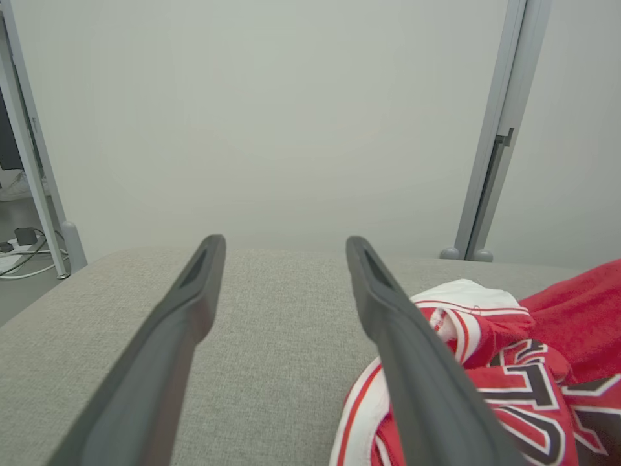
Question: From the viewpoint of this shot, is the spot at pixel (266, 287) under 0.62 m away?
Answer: yep

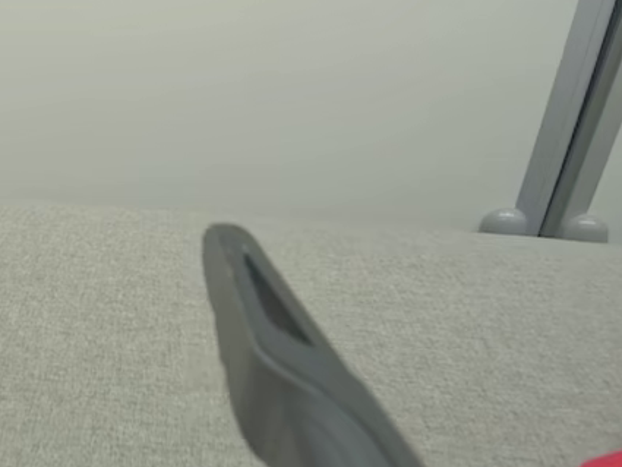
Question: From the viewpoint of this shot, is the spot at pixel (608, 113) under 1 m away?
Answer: yep

